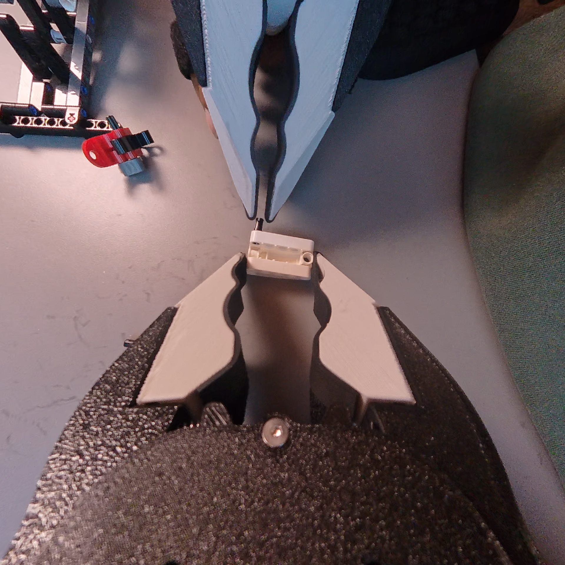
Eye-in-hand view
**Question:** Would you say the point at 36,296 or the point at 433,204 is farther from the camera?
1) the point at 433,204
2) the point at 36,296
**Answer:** 1

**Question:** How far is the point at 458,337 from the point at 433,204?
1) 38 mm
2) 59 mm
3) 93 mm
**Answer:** 3

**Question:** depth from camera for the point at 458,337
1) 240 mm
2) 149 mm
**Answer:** 2

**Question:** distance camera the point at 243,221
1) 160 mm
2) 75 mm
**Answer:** 1

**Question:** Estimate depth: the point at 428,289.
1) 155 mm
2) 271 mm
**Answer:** 1

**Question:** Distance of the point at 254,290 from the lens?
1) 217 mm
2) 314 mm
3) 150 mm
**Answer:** 3

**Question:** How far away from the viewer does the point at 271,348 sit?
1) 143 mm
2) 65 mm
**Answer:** 1

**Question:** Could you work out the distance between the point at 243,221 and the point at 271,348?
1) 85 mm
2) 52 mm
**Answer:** 1

